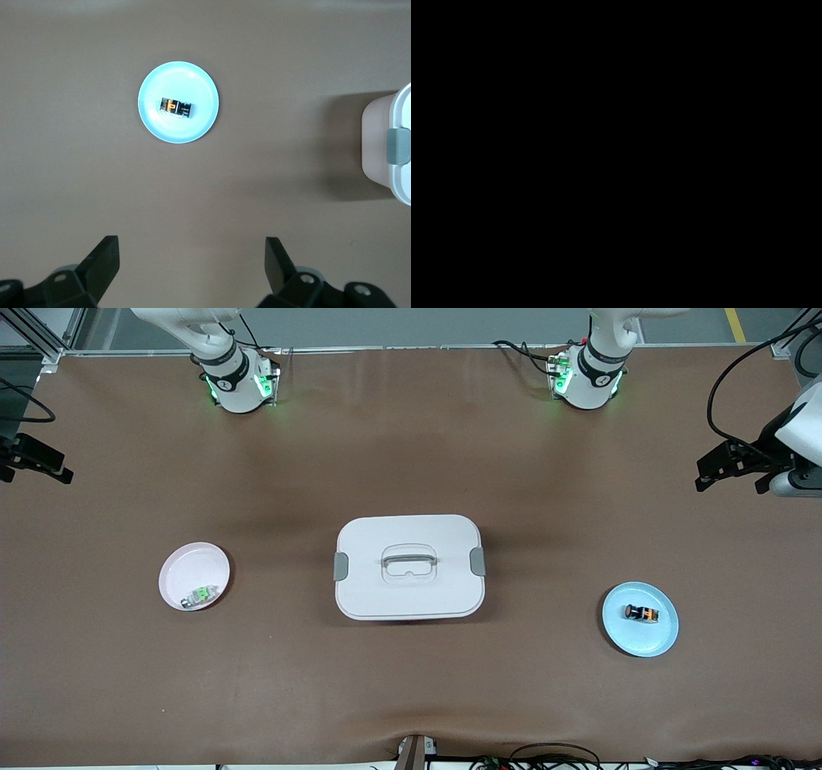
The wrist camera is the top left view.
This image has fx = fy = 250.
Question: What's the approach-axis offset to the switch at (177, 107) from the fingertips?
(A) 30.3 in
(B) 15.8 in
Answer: B

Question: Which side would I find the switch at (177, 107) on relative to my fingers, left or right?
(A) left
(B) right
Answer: A

